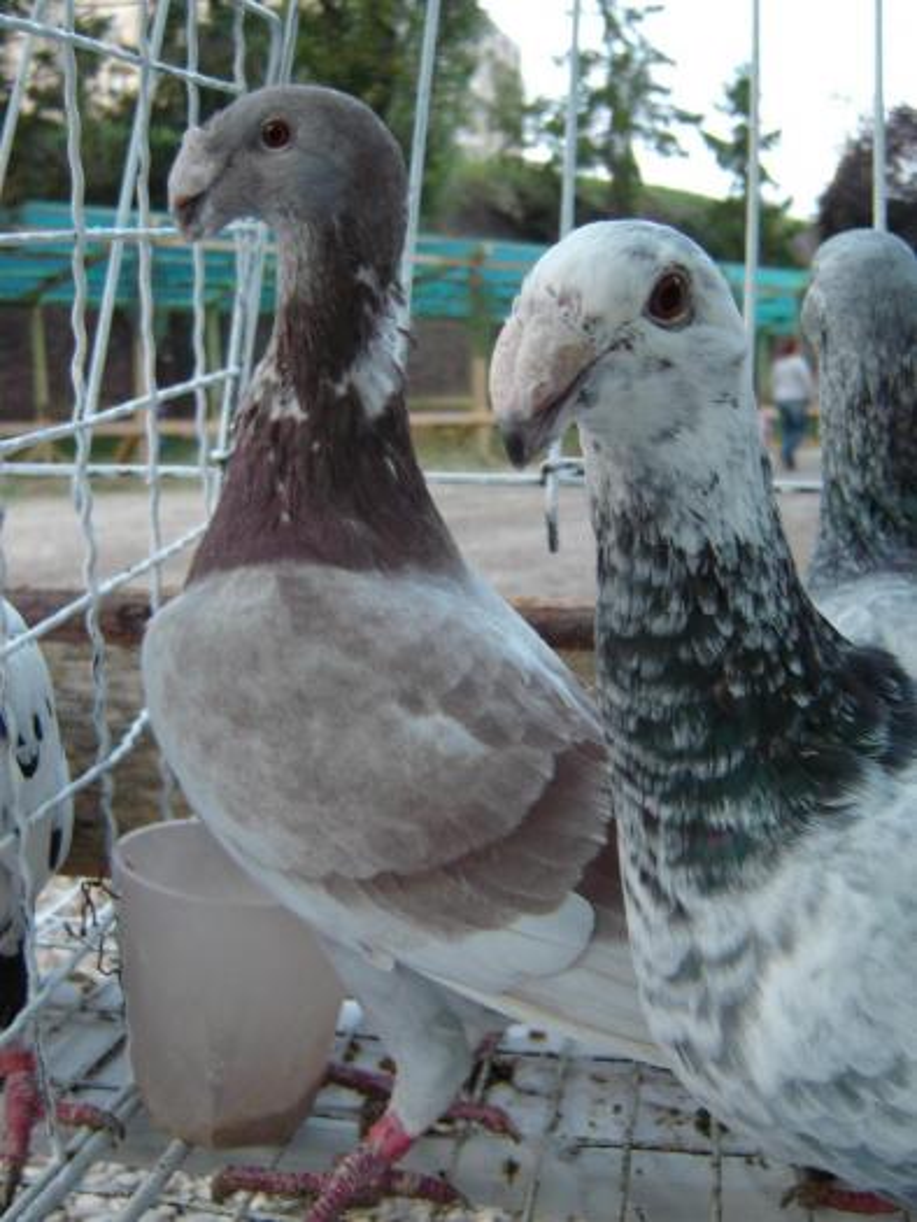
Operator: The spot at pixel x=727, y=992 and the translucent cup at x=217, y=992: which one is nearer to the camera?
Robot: spot at pixel x=727, y=992
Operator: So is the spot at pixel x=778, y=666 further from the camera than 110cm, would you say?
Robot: no
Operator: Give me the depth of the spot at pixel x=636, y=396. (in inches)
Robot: 16.0
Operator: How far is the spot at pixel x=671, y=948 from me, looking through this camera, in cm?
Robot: 44.3
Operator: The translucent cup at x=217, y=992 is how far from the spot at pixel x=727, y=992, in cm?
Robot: 17.2
